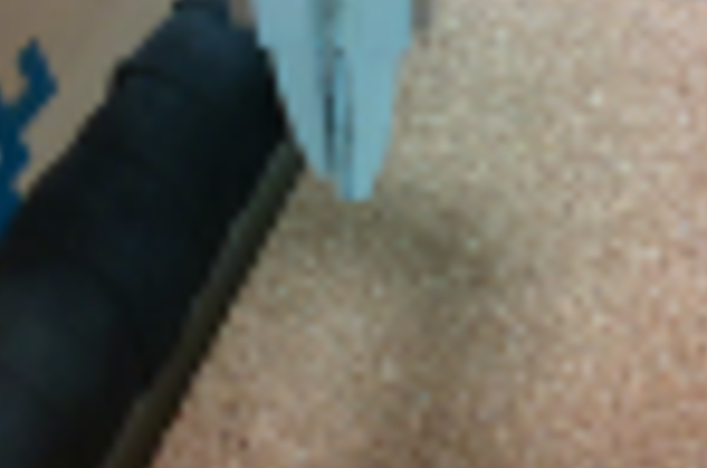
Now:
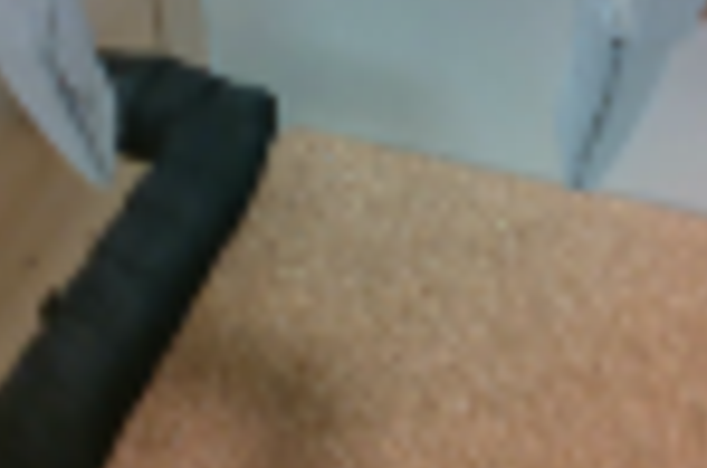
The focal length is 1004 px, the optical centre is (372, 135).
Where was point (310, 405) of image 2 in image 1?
[466, 265]
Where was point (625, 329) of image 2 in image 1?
out of view
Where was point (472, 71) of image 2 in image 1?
out of view
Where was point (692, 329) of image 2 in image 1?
out of view
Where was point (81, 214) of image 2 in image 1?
hidden
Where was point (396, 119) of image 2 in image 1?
out of view
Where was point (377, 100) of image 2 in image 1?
out of view
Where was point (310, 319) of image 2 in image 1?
[458, 169]
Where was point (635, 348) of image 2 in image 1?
out of view
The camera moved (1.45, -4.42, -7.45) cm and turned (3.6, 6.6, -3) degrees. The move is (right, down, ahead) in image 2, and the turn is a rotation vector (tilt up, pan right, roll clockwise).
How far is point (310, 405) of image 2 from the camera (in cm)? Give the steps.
In image 1: (466, 265)
Lens distortion: small
Corrected for the turn = (466, 265) rotated by (-3.6, -6.6, 3) degrees = (342, 331)
Disparity in y = 331 - 405 = -74 px
Pixels from centre = 331 - 135 = 196 px
Depth = (focal length · move down - pixels from centre · move ahead) / disparity = (1004 · (-4.42) - 196 · (-7.45)) / (-74) = (-4437.68 - (-1460.2)) / (-74) = -2977.48 / (-74) = 40.2 cm
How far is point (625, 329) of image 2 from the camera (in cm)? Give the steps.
In image 1: out of view, so can't triangulate
Depth by eye ≈ 43.4 cm
